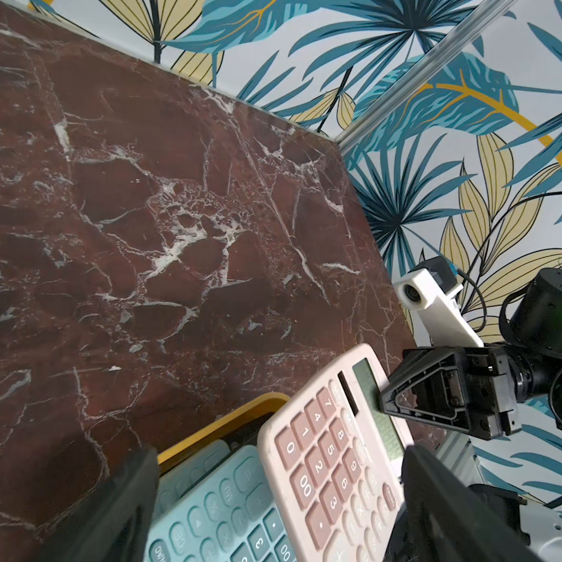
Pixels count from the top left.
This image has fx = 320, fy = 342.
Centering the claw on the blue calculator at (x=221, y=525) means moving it 2 inches to the left and 6 inches down.
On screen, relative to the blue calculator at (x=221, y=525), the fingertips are higher.
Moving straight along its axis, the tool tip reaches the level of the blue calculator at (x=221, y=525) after 3 inches.
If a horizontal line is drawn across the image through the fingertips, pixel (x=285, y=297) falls above it.
